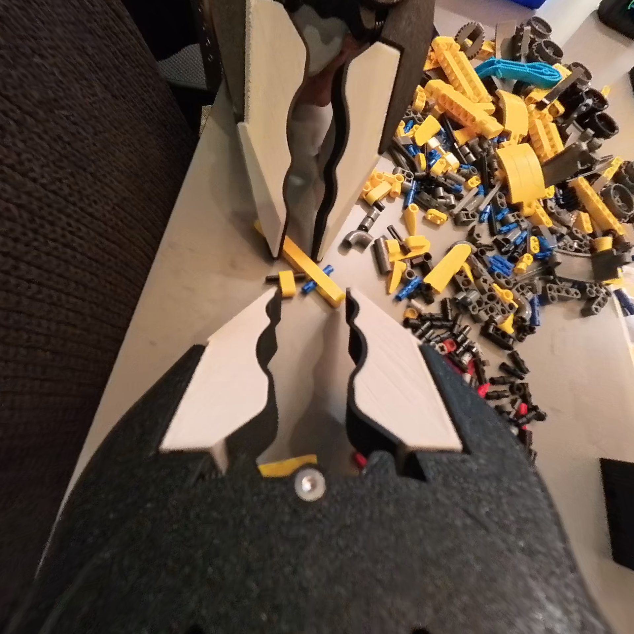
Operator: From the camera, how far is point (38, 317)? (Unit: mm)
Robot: Looks like 101 millimetres.
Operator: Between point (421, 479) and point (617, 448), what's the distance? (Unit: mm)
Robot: The distance is about 222 millimetres.
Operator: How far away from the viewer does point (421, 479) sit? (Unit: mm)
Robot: Somewhere near 61 millimetres.
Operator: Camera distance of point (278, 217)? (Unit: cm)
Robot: Estimated at 13.8 centimetres.
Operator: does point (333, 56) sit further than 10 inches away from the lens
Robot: no
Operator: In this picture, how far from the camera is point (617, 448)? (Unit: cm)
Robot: Close to 18.0 centimetres.
